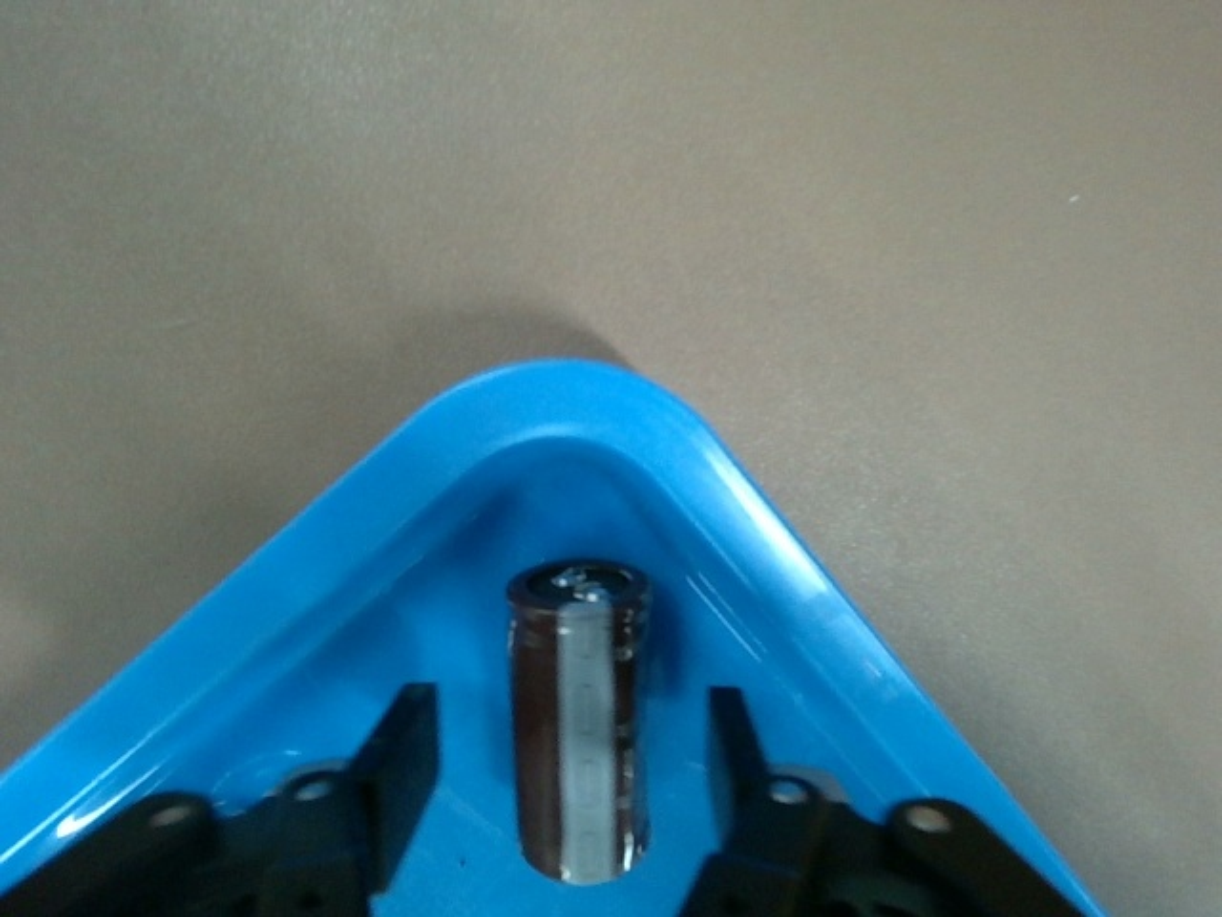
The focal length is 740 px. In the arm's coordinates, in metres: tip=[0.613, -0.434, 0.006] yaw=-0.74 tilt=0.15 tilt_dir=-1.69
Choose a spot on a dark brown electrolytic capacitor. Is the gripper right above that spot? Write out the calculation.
Dark brown electrolytic capacitor: pixel (581, 736)
Spot straight below the gripper: (570, 746)
Offset right in the image ≈ 0.003 m
Offset up in the image ≈ 0.016 m
Image right, in the arm's axes = (cos(yaw), sin(yaw)) = (cos(-0.74), sin(-0.74)) = (0.738, -0.674)
Image up, in the arm's axes = (-sin(yaw), cos(yaw)) = (0.674, 0.738)
Move = offset right × image right + offset up × image up = 0.003 × (0.738, -0.674) + 0.016 × (0.674, 0.738) = (0.013, 0.010) m
Goal = tip + move = (0.613, -0.434) + (0.013, 0.010) = (0.626, -0.424) m
Distance to move = √(0.013² + 0.010²) = 0.016 m
Lined up (within 0.02 m)? 0.016 < 0.02, so yes
